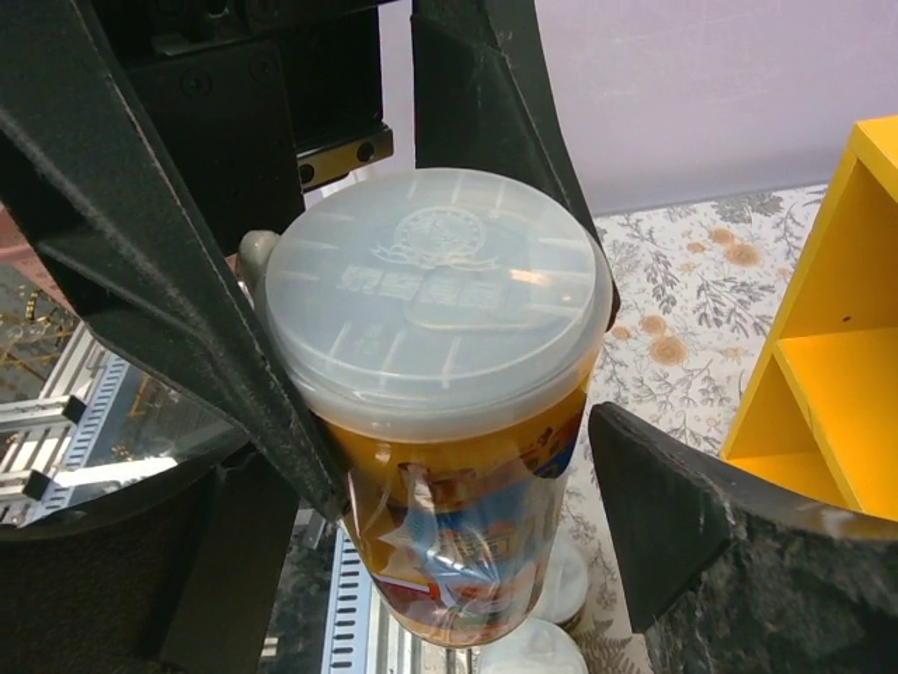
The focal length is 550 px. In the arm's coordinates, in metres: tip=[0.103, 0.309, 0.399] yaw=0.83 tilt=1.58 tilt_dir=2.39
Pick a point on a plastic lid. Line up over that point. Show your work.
Plastic lid: at (438, 274)
Spot straight below the gripper: (451, 411)
Gap right in the picture ≈ 0.010 m, after correcting for the viewing angle (in raw pixels, the point is left of the landing spot)
Gap up in the picture ≈ -0.015 m, after correcting for the viewing angle (in raw pixels, the point is above the landing spot)
Picture right, in the arm's axes = (cos(yaw), sin(yaw)) = (cos(0.83), sin(0.83)) = (0.675, 0.738)
Picture up, in the arm's axes = (-sin(yaw), cos(yaw)) = (-0.738, 0.675)
Move = gap right × picture right + gap up × picture up = 0.010 × (0.675, 0.738) + (-0.015) × (-0.738, 0.675) = (0.018, -0.003) m
New position = tip + move = (0.103, 0.309) + (0.018, -0.003) = (0.121, 0.306) m
Length of the move = √(0.018² + (-0.003)²) = 0.018 m
Lined up to begin with (within 0.02 m)? 0.018 < 0.02, so yes
